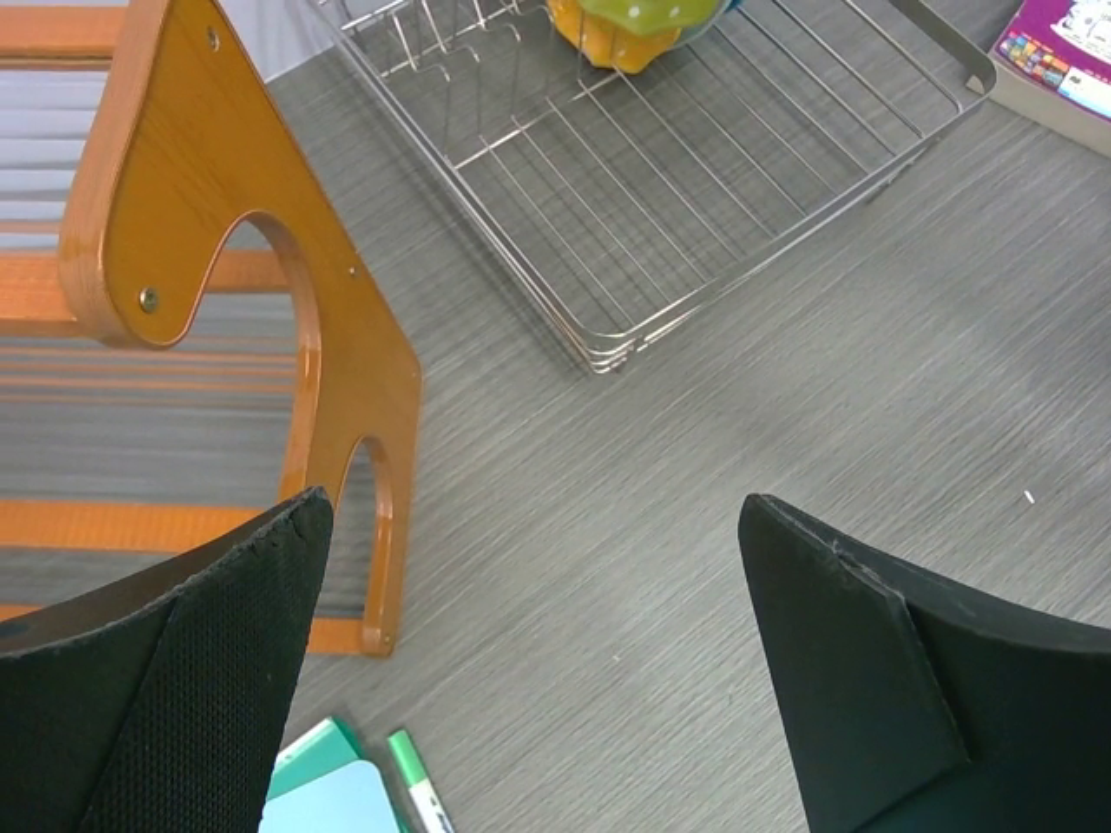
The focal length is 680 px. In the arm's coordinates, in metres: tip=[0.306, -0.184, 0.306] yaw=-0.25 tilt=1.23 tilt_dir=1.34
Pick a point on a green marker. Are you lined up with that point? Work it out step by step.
Green marker: at (426, 802)
Where the gripper would land, going straight down: (572, 612)
Gap right in the image ≈ -0.084 m
Gap up in the image ≈ -0.104 m
Image right, in the arm's axes = (cos(yaw), sin(yaw)) = (cos(-0.25), sin(-0.25)) = (0.969, -0.247)
Image up, in the arm's axes = (-sin(yaw), cos(yaw)) = (0.247, 0.969)
Move = gap right * image right + gap up * image up = -0.084 * (0.969, -0.247) + (-0.104) * (0.247, 0.969) = (-0.107, -0.080) m
Goal = tip + move = (0.306, -0.184) + (-0.107, -0.080) = (0.199, -0.264) m
Distance to move = sqrt((-0.107)^2 + (-0.080)^2) = 0.134 m
Lined up (within 0.02 m)? 0.134 >= 0.02, so no
